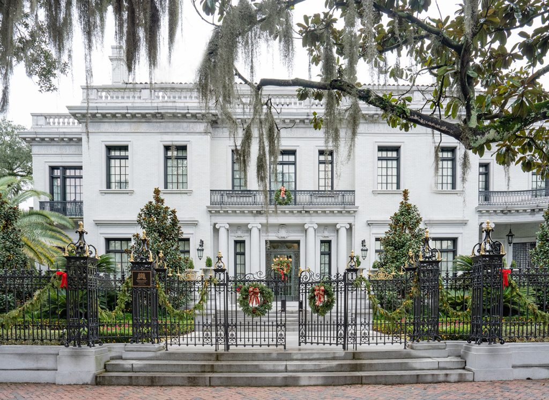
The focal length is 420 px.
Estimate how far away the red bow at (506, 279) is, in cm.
886.3
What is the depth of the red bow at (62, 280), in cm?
882.8
